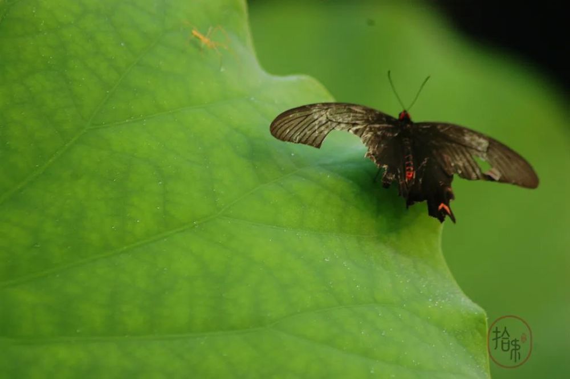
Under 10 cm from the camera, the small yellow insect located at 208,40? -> No
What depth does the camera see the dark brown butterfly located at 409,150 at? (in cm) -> 29.6 cm
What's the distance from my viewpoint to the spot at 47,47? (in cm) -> 25.6 cm
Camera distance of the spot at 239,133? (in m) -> 0.272 m
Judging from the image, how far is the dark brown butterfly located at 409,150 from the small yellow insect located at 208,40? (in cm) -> 7.1 cm
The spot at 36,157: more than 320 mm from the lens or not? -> No
